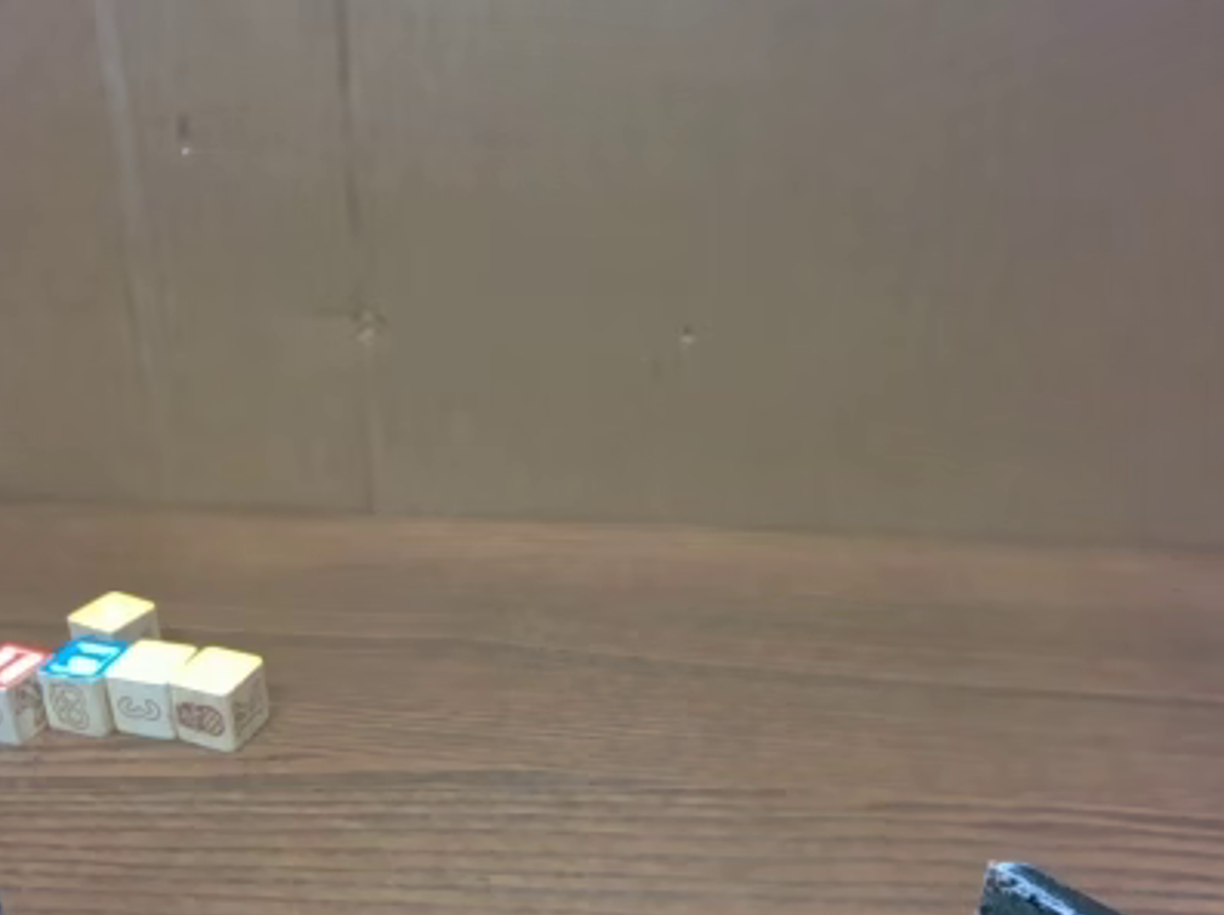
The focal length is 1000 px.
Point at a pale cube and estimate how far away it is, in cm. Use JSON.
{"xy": [115, 617], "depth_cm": 47.2}
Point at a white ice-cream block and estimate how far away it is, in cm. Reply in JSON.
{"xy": [220, 691], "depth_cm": 41.5}
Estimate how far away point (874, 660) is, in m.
0.477
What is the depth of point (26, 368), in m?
0.657
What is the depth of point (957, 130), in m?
0.509
